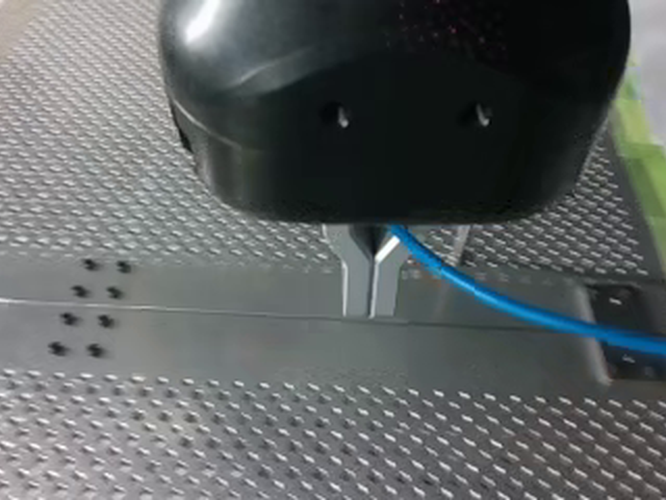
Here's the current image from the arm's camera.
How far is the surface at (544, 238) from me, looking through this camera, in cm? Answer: 61.9 cm
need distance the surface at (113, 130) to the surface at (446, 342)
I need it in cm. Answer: 43.3 cm
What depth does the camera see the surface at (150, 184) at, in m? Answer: 0.647 m
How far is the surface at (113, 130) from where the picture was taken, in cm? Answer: 70.3 cm
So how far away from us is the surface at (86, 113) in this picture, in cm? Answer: 72.0 cm
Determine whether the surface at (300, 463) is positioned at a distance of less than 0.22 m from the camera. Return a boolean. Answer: false
